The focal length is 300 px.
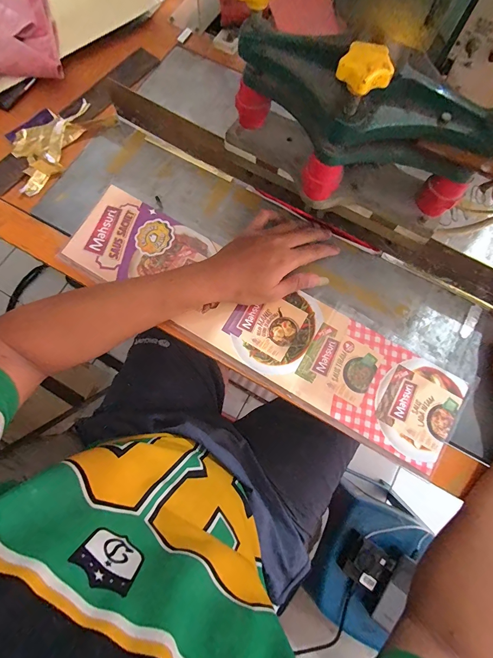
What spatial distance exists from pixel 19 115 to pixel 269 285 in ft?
1.730

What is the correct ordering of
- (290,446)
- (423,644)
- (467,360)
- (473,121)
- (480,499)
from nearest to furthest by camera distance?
(473,121) → (423,644) → (480,499) → (467,360) → (290,446)

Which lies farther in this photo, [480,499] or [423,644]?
[480,499]

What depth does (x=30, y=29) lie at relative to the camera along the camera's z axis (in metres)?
0.494

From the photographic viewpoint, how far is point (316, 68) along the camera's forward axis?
264 mm

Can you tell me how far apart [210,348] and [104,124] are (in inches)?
15.99

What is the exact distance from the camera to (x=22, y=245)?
44.7 centimetres

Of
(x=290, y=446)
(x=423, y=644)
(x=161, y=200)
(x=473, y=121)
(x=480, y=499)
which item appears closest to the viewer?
(x=473, y=121)

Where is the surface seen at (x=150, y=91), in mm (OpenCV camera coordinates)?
(-163, -404, 516)

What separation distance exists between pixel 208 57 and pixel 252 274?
457 millimetres

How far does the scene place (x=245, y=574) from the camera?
299mm

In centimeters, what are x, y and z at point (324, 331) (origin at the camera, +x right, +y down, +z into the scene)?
(10.2, 0.3, 39.4)

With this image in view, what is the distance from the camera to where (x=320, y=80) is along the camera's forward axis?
265mm

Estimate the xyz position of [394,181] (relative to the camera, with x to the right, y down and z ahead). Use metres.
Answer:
(0.168, -0.167, 0.345)

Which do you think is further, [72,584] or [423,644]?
[423,644]

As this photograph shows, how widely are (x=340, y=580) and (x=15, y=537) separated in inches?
25.60

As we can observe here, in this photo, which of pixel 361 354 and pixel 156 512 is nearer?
pixel 156 512

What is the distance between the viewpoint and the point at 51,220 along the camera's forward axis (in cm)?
44.9

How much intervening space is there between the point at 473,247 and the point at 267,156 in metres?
0.329

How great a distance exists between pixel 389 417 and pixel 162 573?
286 mm

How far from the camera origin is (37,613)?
0.179 metres

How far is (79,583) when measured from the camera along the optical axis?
203 millimetres

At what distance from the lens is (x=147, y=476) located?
351 millimetres
